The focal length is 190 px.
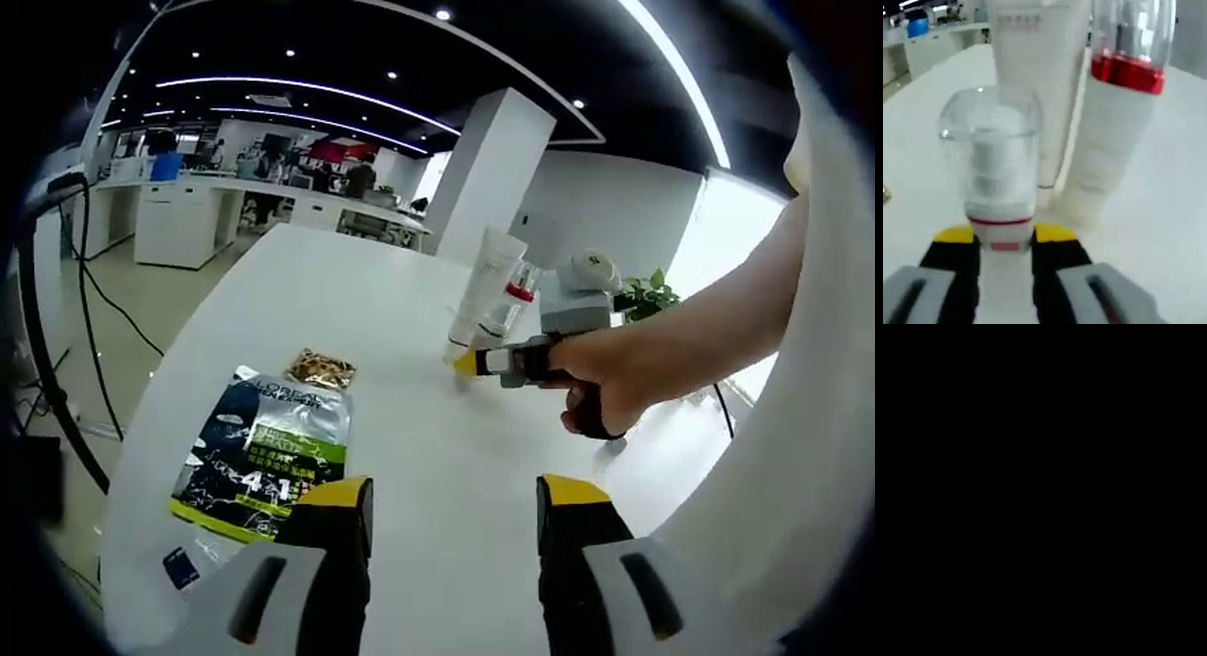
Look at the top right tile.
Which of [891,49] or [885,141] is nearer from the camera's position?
[885,141]

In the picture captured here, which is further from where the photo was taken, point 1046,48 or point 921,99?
point 921,99

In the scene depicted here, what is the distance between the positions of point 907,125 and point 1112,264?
0.329 m

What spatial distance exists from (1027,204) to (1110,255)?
112 mm

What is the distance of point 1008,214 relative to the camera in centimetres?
6.7

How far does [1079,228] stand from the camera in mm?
154

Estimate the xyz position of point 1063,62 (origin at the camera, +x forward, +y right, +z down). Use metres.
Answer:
(0.074, 0.010, -0.043)

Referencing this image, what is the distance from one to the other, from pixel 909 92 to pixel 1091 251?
0.470 metres

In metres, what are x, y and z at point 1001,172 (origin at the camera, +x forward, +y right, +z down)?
(0.056, -0.013, 0.004)

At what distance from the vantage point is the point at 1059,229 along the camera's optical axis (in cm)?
10.5

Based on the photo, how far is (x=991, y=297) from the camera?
0.344 ft

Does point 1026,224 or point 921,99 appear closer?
point 1026,224

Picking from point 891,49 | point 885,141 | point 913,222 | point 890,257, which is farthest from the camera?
point 891,49

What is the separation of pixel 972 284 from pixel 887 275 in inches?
4.55

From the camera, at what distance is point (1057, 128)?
100 mm

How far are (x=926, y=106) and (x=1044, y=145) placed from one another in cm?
29.2

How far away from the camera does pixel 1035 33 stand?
6.6 centimetres

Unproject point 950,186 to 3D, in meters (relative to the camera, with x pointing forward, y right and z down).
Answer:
(0.171, -0.093, 0.027)

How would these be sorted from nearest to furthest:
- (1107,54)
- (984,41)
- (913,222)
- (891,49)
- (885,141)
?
(1107,54), (913,222), (885,141), (891,49), (984,41)

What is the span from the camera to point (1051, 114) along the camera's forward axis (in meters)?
0.093

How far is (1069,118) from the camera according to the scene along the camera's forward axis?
97mm

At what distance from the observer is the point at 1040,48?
0.070 meters

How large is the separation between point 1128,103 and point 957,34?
2667mm
